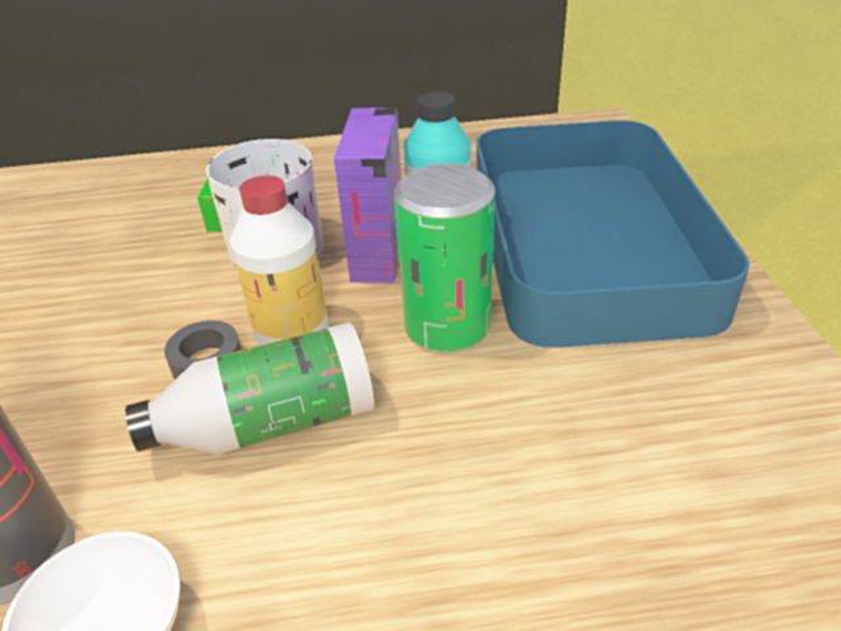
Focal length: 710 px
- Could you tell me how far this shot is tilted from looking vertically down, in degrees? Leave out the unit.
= 50
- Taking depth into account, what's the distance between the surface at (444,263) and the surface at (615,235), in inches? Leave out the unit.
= 8.8
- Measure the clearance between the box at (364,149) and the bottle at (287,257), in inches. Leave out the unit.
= 1.6
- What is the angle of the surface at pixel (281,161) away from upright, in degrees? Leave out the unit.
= 0
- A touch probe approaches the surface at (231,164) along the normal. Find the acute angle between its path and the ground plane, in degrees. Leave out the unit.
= 0
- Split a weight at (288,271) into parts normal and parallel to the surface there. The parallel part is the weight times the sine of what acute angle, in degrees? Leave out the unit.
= 90
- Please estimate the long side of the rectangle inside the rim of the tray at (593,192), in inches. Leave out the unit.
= 10.2
